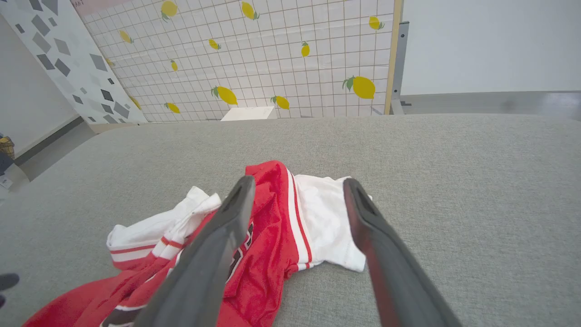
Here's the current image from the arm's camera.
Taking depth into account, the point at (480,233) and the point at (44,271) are fifty centimetres apart.
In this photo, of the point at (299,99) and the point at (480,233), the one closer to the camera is the point at (480,233).
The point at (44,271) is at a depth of twenty-six centimetres.
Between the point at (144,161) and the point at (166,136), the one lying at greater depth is the point at (166,136).
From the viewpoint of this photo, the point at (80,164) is forty-five centimetres away.
